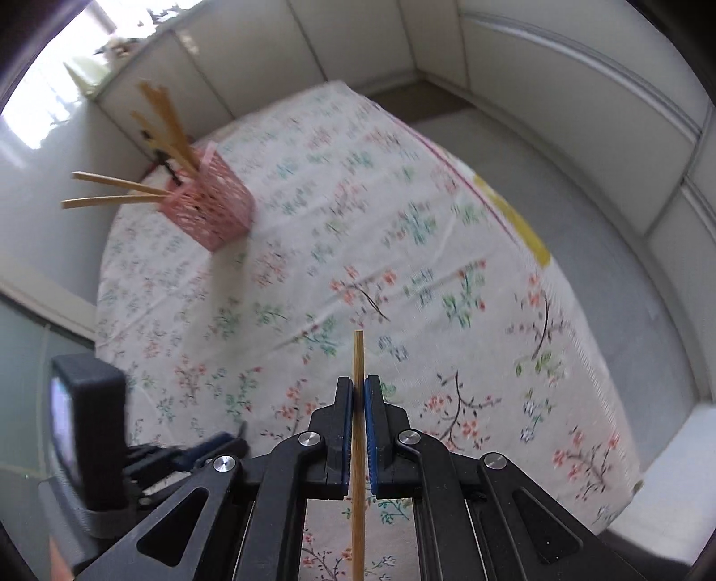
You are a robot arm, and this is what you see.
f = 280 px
**Question:** what is distance of the table located at x=514, y=214 to the camera
I need it in cm. Leave out the unit.
**Answer:** 21

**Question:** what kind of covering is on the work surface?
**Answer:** white cloth with a floral print

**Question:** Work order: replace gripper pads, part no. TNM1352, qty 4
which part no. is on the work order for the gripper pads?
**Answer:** TNM1352

**Question:** What's the depth of the pink perforated holder located at x=210, y=209 in this frame? I need it in cm. Leave out the unit.
**Answer:** 25

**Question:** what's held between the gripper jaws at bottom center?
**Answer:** a thin wooden stick

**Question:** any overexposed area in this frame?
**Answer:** Yes, the upper left corner is blown out by bright light.

